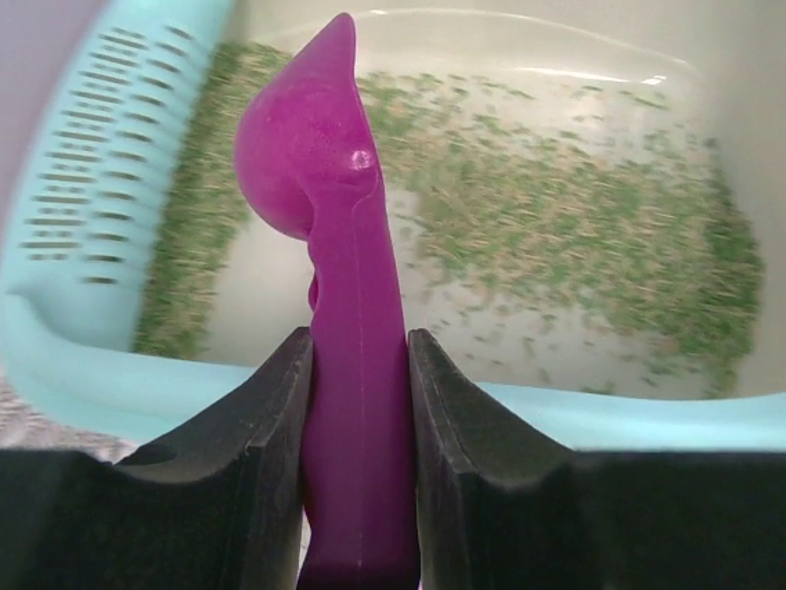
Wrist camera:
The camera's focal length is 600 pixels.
Q1. my fingertips and the purple scoop: how far apart? Tell me briefly.
A1. roughly 2.5 inches

